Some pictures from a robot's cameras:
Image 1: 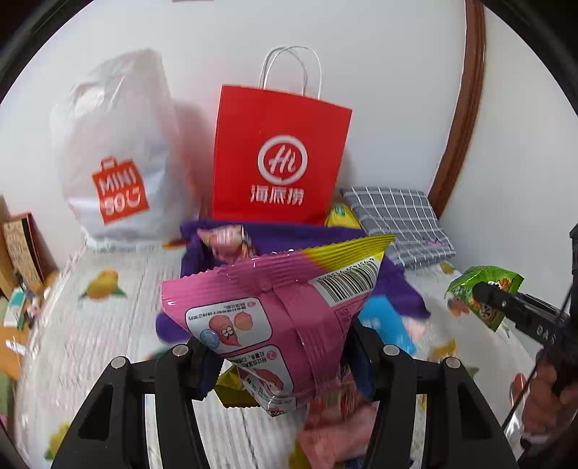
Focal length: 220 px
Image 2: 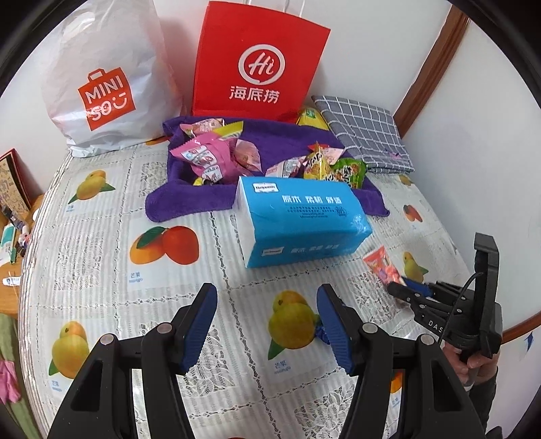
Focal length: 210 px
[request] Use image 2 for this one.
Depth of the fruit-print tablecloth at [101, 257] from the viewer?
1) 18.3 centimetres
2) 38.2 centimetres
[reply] 1) 18.3 centimetres
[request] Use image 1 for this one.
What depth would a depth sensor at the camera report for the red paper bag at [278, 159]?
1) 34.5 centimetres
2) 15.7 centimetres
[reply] 1) 34.5 centimetres
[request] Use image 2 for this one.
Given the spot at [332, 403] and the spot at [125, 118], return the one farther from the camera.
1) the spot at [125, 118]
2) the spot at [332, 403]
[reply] 1) the spot at [125, 118]
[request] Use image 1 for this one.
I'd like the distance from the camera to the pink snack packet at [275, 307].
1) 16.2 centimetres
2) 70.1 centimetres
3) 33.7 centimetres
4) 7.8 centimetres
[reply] 4) 7.8 centimetres
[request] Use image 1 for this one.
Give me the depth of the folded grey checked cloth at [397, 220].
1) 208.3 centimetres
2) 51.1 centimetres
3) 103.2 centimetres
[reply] 2) 51.1 centimetres
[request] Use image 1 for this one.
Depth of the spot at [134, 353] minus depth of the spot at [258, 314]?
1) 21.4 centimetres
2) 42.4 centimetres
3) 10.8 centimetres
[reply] 3) 10.8 centimetres
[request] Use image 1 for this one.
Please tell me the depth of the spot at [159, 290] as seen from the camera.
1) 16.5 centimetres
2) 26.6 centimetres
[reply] 2) 26.6 centimetres
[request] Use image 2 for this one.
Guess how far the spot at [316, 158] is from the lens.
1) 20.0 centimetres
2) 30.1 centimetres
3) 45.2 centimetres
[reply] 2) 30.1 centimetres
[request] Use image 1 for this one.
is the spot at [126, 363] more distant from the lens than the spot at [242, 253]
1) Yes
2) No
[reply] 2) No
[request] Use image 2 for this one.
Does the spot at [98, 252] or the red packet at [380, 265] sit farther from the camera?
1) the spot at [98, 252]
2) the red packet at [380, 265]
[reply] 2) the red packet at [380, 265]
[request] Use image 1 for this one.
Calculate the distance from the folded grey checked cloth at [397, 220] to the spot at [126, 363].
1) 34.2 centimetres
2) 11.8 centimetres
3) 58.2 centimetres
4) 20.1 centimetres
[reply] 3) 58.2 centimetres
